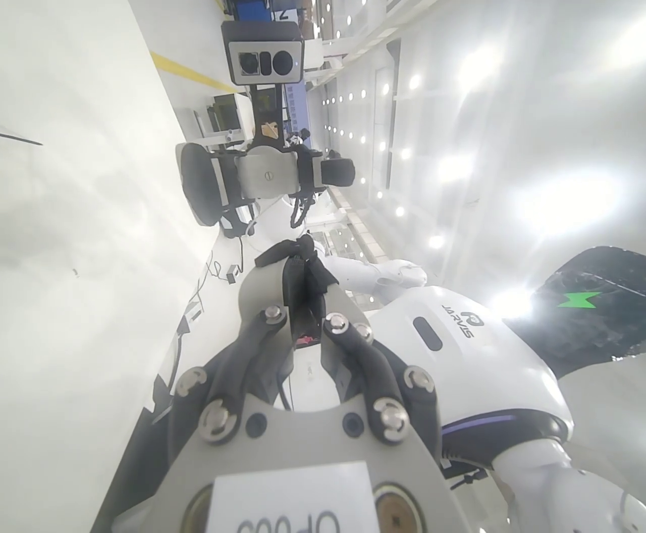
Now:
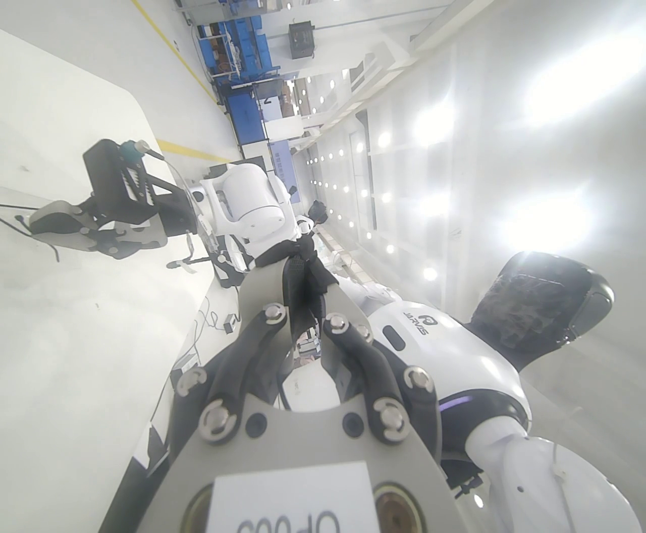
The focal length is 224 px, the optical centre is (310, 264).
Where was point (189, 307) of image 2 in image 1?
[191, 269]
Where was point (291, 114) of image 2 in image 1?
[311, 36]
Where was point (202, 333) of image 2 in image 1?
[205, 282]
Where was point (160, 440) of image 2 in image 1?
[166, 388]
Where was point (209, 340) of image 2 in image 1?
[212, 288]
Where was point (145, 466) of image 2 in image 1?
[151, 411]
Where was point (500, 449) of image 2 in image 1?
[542, 477]
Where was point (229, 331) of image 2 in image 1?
[232, 281]
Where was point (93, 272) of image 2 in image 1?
[65, 230]
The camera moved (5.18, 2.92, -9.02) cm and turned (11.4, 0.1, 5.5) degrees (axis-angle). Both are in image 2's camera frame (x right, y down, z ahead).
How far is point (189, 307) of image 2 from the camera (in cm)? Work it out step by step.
In image 1: (191, 269)
Lens distortion: small
With the camera's turn undone = (191, 269) rotated by (-11.4, -0.1, -5.5) degrees = (190, 326)
Parallax in y = 326 − 307 = 19 px
Pixels from centre = 326 − 264 = 62 px
Depth = (focal length × move down − pixels from centre × move ahead) / parallax = (224 × 2.92 − 62 × (-9.02)) / 19 = (654.08 − (-559.24)) / 19 = 1213.32 / 19 = 63.9 cm
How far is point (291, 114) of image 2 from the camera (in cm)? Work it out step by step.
In image 1: (311, 36)
Lens distortion: small
With the camera's turn undone = (311, 36) rotated by (-11.4, -0.1, -5.5) degrees = (294, 113)
Parallax in x = 294 − 291 = 3 px, too small to triangulate
Estimated depth ≈ 595.2 cm
